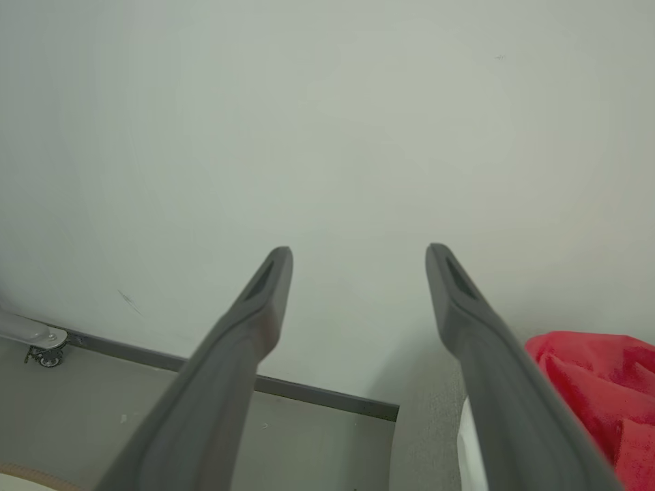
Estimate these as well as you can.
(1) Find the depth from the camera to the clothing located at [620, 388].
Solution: 206 millimeters.
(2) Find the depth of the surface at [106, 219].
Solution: 519 millimeters.
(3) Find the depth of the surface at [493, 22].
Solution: 278 millimeters.
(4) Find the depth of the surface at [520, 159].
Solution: 329 millimeters.
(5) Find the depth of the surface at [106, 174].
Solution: 474 millimeters.
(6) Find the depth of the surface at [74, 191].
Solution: 505 millimeters.
